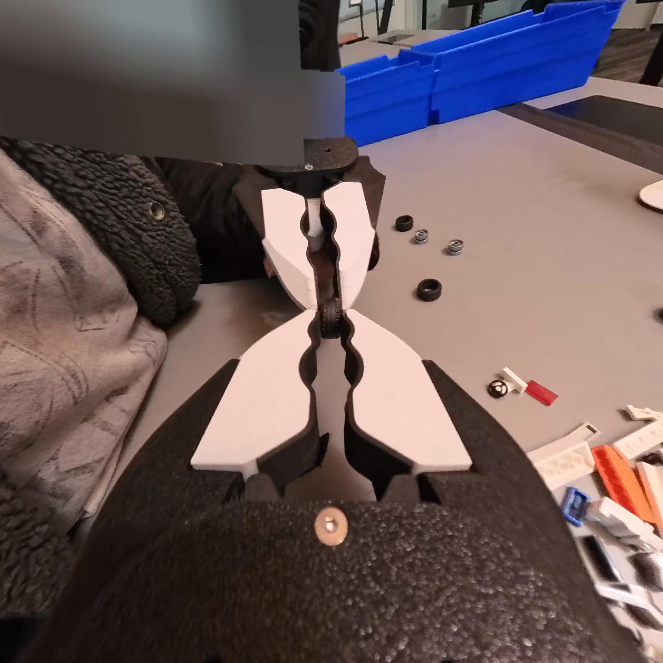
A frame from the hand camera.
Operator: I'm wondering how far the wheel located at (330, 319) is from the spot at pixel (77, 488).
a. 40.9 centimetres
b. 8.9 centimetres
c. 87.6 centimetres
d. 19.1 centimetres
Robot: d
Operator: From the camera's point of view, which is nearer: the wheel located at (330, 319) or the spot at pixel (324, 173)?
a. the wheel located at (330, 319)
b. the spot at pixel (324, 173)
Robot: a
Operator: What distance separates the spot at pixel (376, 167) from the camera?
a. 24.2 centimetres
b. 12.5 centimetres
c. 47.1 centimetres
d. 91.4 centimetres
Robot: c
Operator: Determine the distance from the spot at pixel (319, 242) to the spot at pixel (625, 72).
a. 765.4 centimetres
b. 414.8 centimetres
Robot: b
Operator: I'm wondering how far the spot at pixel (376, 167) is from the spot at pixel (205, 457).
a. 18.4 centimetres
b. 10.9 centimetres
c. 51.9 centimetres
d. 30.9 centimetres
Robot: c
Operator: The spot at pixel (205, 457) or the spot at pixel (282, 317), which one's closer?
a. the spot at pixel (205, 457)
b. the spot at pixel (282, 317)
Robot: a
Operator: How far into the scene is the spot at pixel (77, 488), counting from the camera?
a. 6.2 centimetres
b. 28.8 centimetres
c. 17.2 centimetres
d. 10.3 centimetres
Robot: c
